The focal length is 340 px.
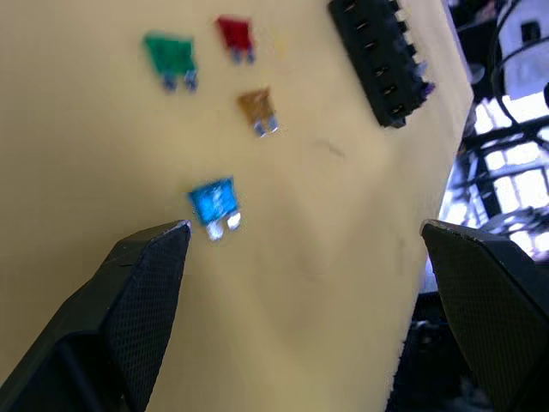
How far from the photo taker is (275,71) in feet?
0.555

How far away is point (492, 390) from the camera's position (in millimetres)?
69

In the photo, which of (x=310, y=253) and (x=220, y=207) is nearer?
(x=220, y=207)

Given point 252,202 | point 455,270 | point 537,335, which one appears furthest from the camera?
point 252,202

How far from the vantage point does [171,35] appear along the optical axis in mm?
123

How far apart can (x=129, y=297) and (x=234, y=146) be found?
83 millimetres

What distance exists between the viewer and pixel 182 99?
0.394ft

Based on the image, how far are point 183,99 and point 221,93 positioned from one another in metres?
0.021

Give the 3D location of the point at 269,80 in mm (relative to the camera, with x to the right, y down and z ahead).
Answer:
(-2, -60, 164)

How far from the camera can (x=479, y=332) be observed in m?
0.073

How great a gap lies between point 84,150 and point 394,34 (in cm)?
22.4

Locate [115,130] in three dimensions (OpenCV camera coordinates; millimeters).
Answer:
(-47, -21, 98)

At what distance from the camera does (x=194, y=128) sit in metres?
0.121

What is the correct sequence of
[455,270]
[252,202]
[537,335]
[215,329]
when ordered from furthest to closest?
[252,202], [215,329], [455,270], [537,335]

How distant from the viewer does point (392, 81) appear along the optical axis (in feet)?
0.795

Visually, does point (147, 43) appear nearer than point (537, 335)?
No

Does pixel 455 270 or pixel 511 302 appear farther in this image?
pixel 455 270

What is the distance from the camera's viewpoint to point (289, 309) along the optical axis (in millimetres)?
134

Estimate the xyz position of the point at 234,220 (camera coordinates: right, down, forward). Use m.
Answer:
(-0.014, 0.006, 0.123)

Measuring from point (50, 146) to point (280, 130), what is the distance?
9.8 centimetres

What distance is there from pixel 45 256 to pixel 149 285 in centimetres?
2.8

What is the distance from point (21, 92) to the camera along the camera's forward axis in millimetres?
83
